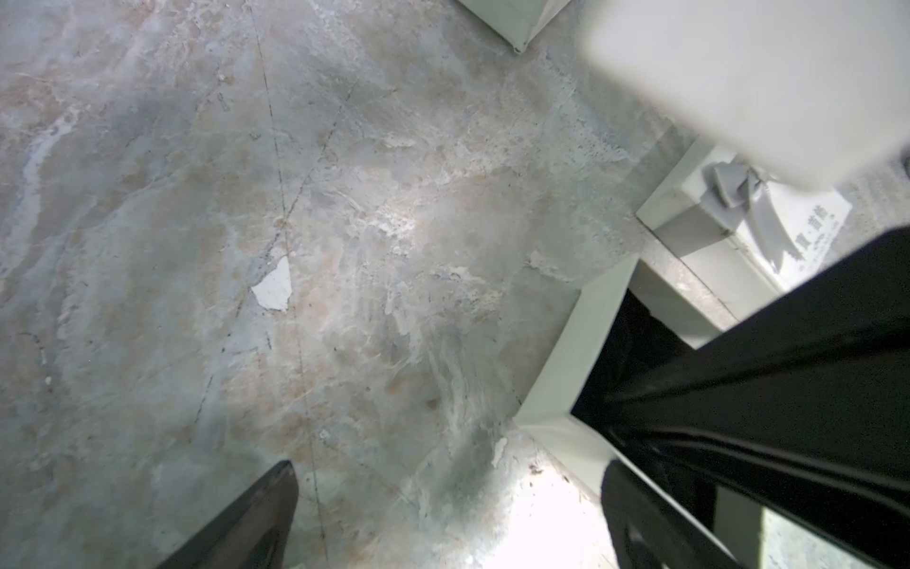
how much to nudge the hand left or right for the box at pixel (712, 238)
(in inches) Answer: I'd say 4.9 in to the right.
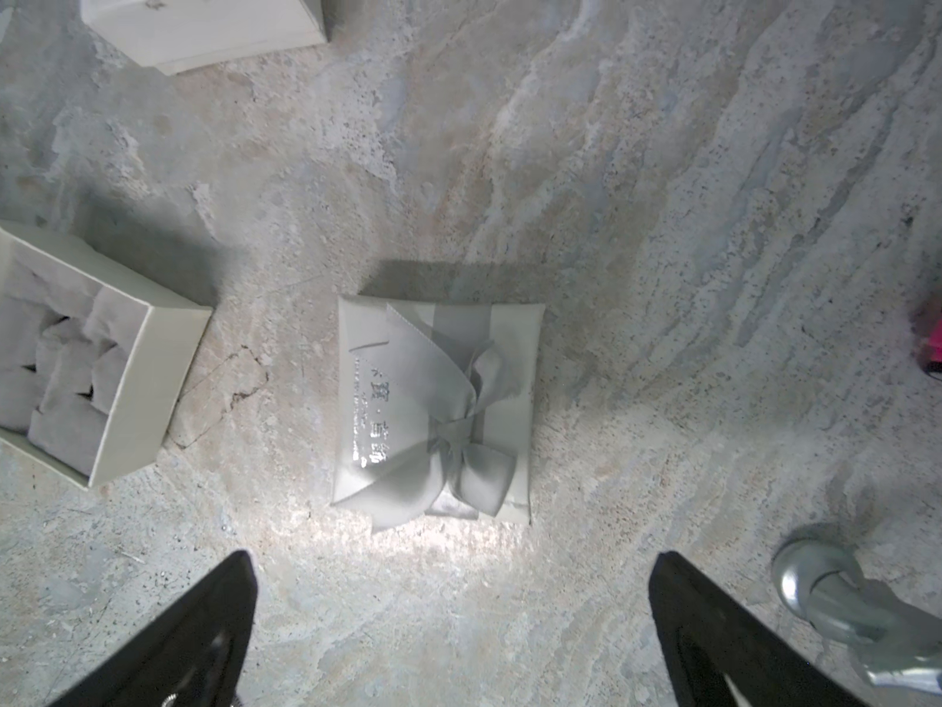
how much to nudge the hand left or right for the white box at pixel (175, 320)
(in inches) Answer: I'd say 4.4 in to the left.
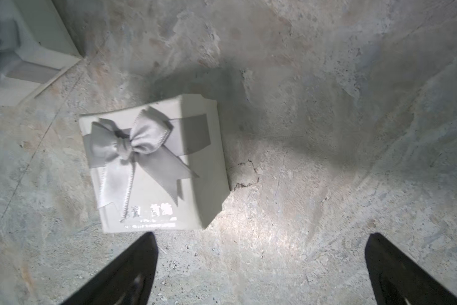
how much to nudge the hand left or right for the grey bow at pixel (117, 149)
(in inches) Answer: I'd say 3.3 in to the left.
